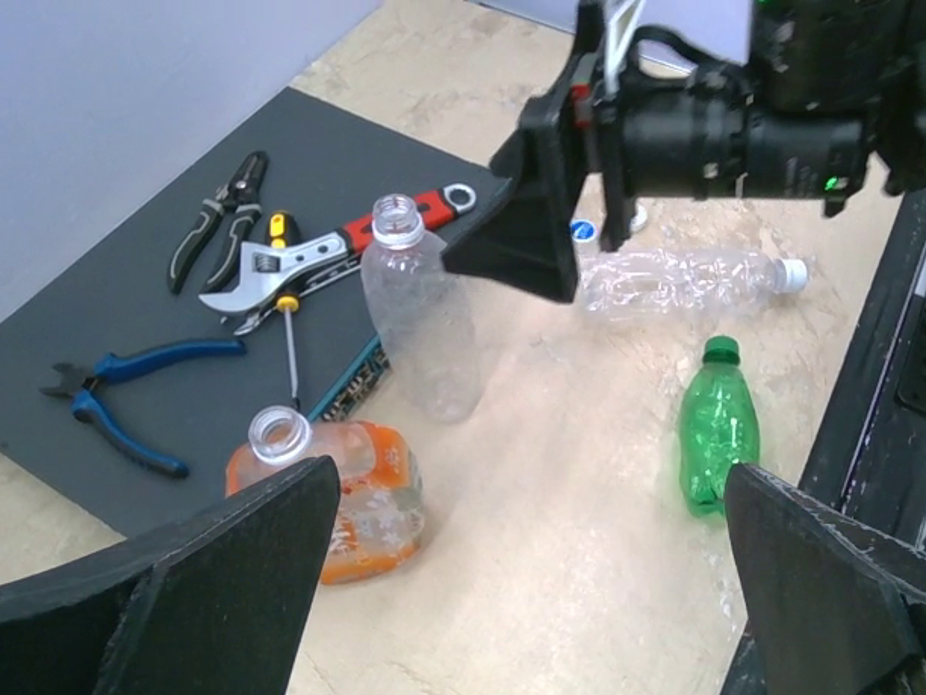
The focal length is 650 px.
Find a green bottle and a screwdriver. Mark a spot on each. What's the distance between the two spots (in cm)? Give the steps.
Green bottle: pixel (716, 417), depth ≈ 51.7 cm
Screwdriver: pixel (283, 233), depth ≈ 56.8 cm
Gap in the image plane ≈ 39.7 cm
Depth gap = 56.8 - 51.7 = 5.1 cm
Distance = √(gap in the image plane² + depth gap²) = √(39.7² + 5.1²) = 40.0 cm
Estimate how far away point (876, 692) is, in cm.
7.9
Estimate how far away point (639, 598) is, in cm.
48.7
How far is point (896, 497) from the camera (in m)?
0.526
